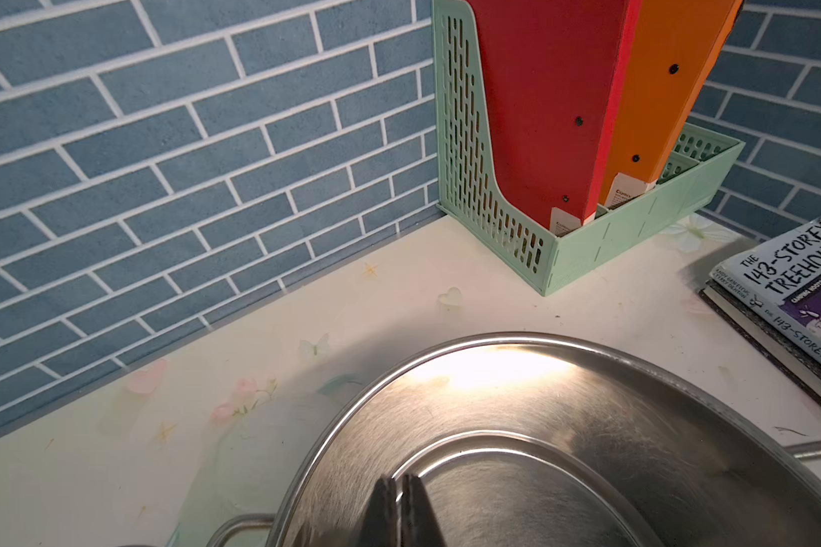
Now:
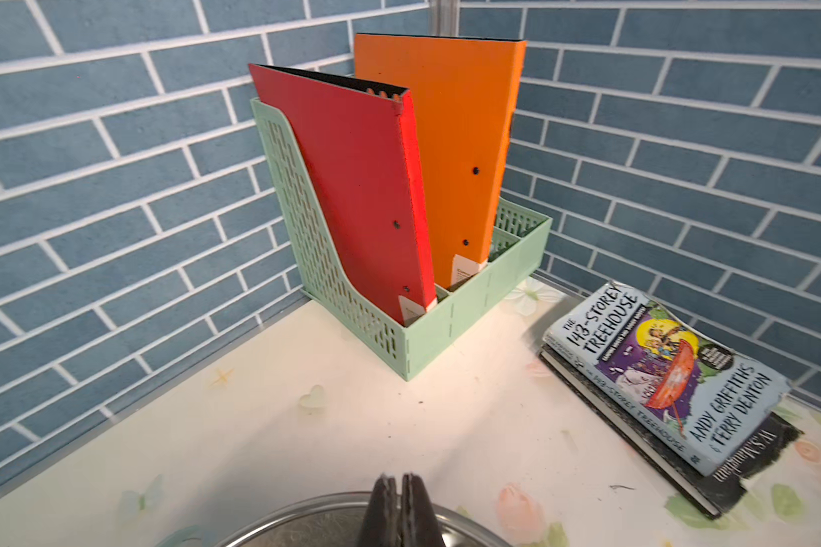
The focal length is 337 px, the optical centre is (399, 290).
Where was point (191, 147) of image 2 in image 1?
[375, 46]
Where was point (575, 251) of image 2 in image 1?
[765, 187]
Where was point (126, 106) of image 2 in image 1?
[334, 0]
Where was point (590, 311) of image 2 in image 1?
[782, 249]
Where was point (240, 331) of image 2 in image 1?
[381, 235]
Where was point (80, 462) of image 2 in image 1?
[268, 314]
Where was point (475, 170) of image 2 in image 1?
[673, 68]
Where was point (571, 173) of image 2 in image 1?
[789, 85]
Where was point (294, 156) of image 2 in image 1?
[471, 53]
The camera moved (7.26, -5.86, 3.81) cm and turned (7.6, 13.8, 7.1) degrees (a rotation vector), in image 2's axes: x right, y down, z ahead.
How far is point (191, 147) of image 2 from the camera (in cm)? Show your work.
In image 1: (375, 46)
Lens distortion: small, but non-square pixels can throw off triangulation
Estimated depth: about 37.4 cm
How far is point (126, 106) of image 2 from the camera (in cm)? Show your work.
In image 1: (334, 0)
Lens distortion: small, but non-square pixels can throw off triangulation
Estimated depth: about 32.2 cm
